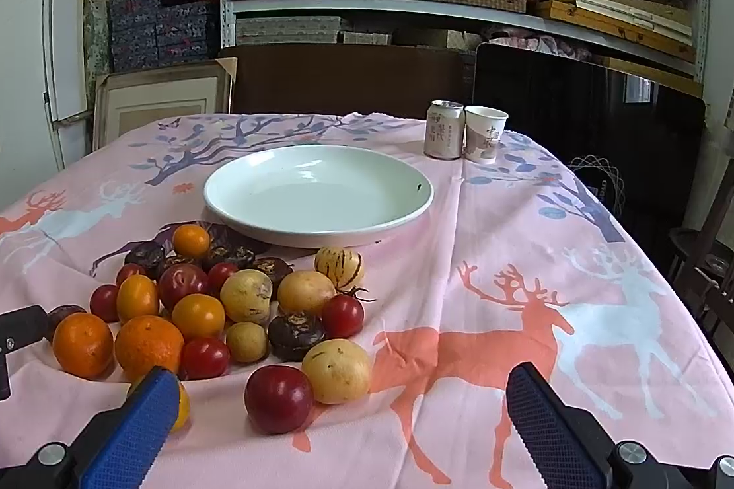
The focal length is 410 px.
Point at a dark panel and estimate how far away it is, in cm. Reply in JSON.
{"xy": [594, 114], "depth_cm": 116.0}
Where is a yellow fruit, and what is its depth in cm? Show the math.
Location: (337, 370)
Edge pixels: (325, 340), (353, 400)
Span in pixels = sqrt((353 - 325)^2 + (400 - 340)^2) = 66 px
True span ≈ 3.9 cm
Distance = focal length * true span / span in pixels = 410 * 3.9 / 66 = 24.2 cm
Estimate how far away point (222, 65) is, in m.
1.333
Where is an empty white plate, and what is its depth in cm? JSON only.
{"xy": [317, 195], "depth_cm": 48.6}
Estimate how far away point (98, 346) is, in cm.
22.9
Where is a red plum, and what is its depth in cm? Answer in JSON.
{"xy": [277, 398], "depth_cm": 20.2}
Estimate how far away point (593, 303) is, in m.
0.315
